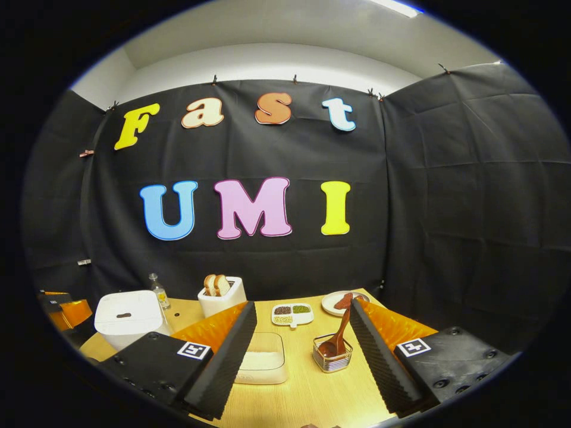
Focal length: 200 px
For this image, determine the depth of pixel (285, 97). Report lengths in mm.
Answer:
939 mm or so.
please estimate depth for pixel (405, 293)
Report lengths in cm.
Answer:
It's 83.9 cm away.
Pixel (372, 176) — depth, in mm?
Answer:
Approximately 1019 mm.
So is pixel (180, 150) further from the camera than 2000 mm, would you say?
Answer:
nope
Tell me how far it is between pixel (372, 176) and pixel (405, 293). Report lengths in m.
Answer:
Best guess: 0.808 m.
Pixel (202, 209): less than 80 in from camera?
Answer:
yep
